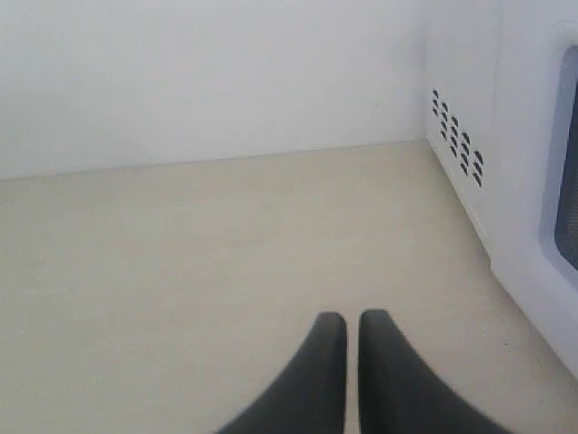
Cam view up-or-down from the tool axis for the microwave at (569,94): up
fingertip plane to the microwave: 8 inches
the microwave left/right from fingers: right by 5 inches
